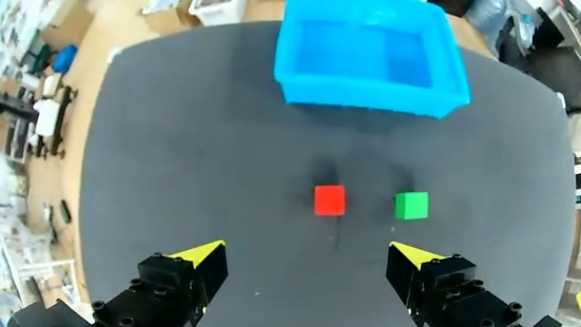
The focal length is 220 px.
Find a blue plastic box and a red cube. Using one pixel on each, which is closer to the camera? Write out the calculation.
Blue plastic box: pixel (354, 47), depth ≈ 29.1 cm
Red cube: pixel (329, 195), depth ≈ 23.2 cm
Compare the depths: 23.2 < 29.1
Closer: red cube
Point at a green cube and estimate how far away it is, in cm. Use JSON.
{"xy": [410, 203], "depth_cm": 23.0}
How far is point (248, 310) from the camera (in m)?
0.24
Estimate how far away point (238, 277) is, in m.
0.24
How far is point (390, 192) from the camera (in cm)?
26.0
